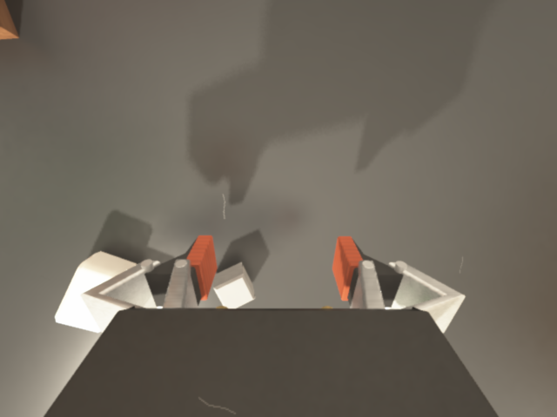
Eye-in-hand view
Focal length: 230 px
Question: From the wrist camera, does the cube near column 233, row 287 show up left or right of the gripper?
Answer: left

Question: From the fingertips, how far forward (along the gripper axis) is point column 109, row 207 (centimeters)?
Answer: 2.2

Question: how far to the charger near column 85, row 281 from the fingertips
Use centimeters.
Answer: 10.4

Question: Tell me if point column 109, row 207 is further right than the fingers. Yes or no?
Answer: No

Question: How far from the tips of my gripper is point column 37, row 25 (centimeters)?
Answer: 16.8

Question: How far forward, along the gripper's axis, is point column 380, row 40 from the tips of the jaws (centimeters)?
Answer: 9.0

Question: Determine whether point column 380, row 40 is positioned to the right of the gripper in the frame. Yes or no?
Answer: Yes

